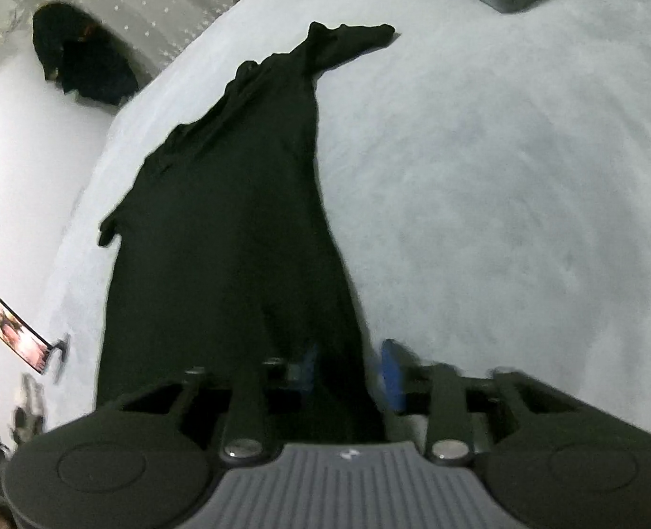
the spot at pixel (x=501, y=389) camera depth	77 mm
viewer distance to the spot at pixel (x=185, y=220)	346 mm
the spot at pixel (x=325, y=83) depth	305 mm
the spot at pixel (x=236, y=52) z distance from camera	601 mm
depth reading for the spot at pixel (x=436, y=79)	214 mm
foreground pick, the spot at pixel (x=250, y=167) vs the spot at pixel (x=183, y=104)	the spot at pixel (x=250, y=167)
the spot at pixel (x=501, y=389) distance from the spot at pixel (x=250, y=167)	282 mm
